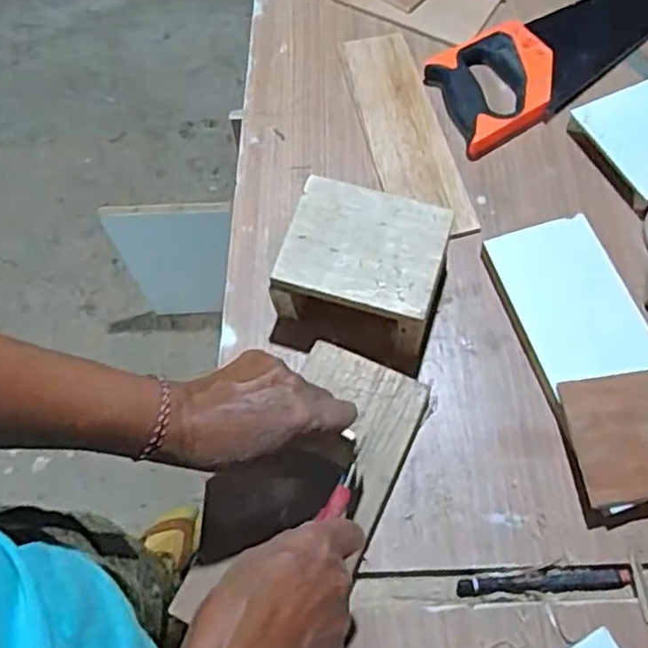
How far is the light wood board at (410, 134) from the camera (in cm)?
66.4
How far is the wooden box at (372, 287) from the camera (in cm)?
54.5
